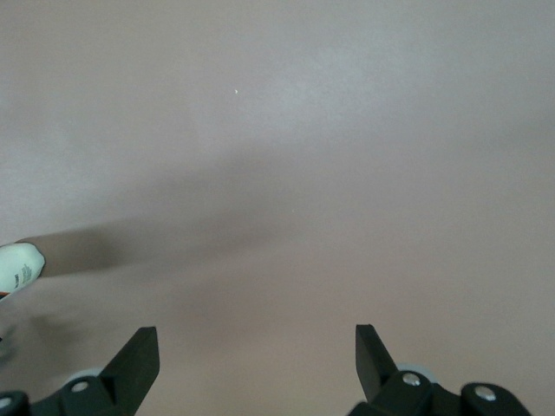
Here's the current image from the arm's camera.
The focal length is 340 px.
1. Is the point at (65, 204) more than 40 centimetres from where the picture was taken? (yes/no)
yes
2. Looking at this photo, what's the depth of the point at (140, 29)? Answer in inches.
roughly 19.2 inches
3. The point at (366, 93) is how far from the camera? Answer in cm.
roughly 51.8 centimetres
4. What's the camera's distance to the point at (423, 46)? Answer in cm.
roughly 50.4 centimetres
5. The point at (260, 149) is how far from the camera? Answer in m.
roughly 0.534 metres
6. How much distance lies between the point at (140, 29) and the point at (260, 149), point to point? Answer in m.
roughly 0.247 metres
